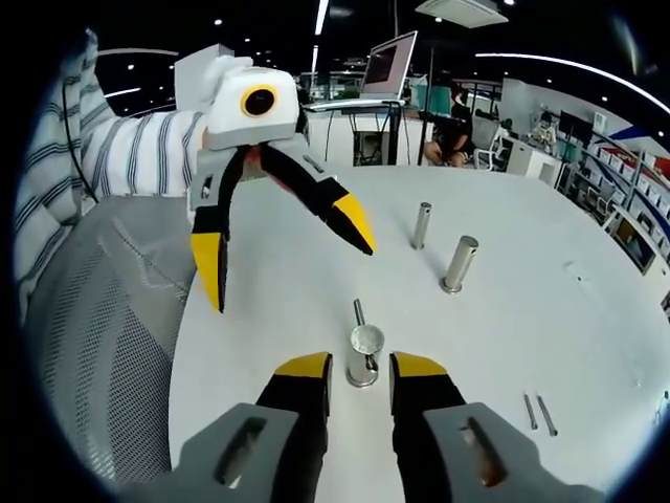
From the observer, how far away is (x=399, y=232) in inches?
12.32

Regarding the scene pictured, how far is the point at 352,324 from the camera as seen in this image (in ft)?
0.65

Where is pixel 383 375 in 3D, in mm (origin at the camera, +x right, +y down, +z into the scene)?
(28, 96, 159)

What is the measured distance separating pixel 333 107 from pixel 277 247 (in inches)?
16.44

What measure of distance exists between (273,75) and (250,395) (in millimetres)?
244

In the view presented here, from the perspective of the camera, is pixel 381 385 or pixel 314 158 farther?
pixel 314 158

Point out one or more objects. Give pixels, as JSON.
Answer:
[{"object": "mesh chair", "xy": [115, 346]}]

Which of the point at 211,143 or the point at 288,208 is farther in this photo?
the point at 288,208

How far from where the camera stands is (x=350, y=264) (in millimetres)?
260

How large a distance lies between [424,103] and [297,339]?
1.93 metres

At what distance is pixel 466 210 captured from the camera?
377 mm

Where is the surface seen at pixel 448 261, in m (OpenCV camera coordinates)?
(0.127, 0.006, 0.265)

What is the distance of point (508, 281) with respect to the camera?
0.24 meters

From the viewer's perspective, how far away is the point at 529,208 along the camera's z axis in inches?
16.57

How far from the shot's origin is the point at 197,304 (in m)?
0.21

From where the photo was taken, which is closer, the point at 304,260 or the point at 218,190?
the point at 218,190

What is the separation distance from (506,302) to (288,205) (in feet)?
1.19

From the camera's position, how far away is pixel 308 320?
0.658ft
